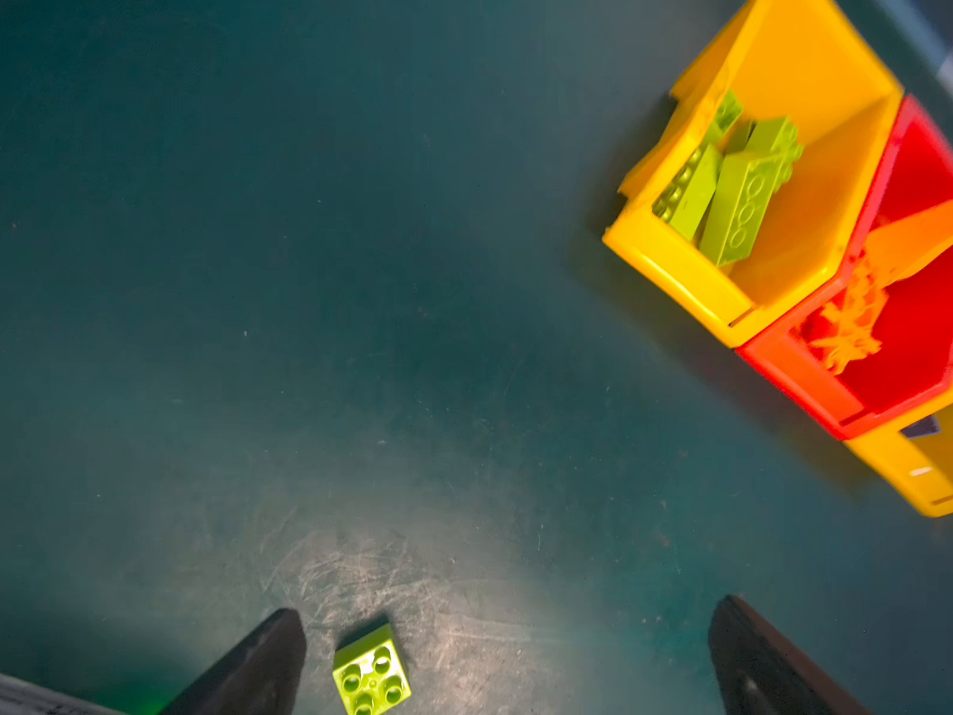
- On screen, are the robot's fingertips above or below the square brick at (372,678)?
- In the photo, the robot's fingertips are above the square brick at (372,678).
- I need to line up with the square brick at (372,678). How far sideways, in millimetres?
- Maybe 65 millimetres left.
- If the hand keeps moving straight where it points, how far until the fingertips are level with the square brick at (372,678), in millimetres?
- 61 millimetres ahead.
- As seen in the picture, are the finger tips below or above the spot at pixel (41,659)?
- In the picture, the finger tips are above the spot at pixel (41,659).
